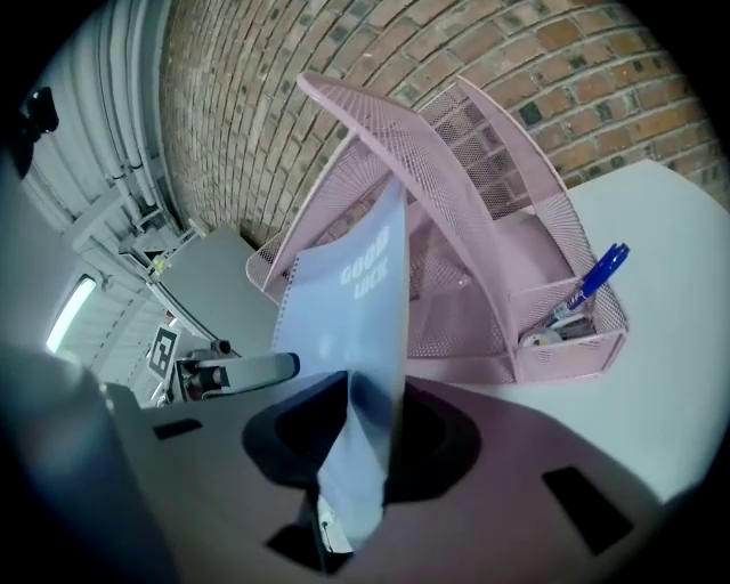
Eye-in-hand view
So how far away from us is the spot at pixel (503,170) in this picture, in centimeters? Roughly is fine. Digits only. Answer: 26
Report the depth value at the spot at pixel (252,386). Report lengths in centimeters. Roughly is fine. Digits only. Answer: 13
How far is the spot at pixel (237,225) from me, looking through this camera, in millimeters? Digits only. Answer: 915
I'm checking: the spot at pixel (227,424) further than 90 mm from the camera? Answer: no
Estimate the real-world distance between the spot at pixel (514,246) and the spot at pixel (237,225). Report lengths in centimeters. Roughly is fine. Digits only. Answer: 130
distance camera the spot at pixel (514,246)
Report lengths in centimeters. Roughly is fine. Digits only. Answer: 25
